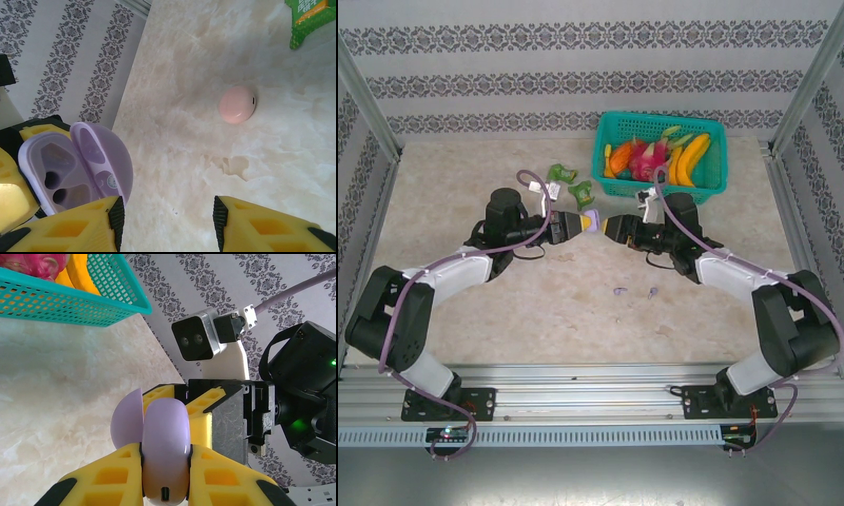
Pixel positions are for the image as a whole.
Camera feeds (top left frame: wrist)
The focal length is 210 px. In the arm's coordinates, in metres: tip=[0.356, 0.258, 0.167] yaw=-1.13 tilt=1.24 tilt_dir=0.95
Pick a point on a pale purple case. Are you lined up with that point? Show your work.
Pale purple case: pixel (73, 168)
Where the gripper would land if lowered vertically: (319, 223)
Offset right in the image ≈ -0.025 m
Offset up in the image ≈ 0.017 m
Image right, in the arm's axes = (cos(yaw), sin(yaw)) = (cos(-1.13), sin(-1.13)) = (0.427, -0.904)
Image up, in the arm's axes = (-sin(yaw), cos(yaw)) = (0.904, 0.427)
Move = offset right * image right + offset up * image up = -0.025 * (0.427, -0.904) + 0.017 * (0.904, 0.427) = (0.005, 0.030) m
New position = tip + move = (0.356, 0.258) + (0.005, 0.030) = (0.361, 0.288) m
Distance to move = sqrt(0.005^2 + 0.030^2) = 0.030 m
Lined up (within 0.02 m)? 0.030 >= 0.02, so no
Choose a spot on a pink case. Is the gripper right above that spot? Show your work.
Pink case: pixel (237, 104)
Where the gripper would land if lowered vertically: (319, 223)
Offset right in the image ≈ -0.038 m
Offset up in the image ≈ 0.136 m
Image right, in the arm's axes = (cos(yaw), sin(yaw)) = (cos(-1.13), sin(-1.13)) = (0.427, -0.904)
Image up, in the arm's axes = (-sin(yaw), cos(yaw)) = (0.904, 0.427)
Move = offset right * image right + offset up * image up = -0.038 * (0.427, -0.904) + 0.136 * (0.904, 0.427) = (0.107, 0.092) m
New position = tip + move = (0.356, 0.258) + (0.107, 0.092) = (0.463, 0.350) m
Distance to move = sqrt(0.107^2 + 0.092^2) = 0.141 m
Lined up (within 0.02 m)? 0.141 >= 0.02, so no
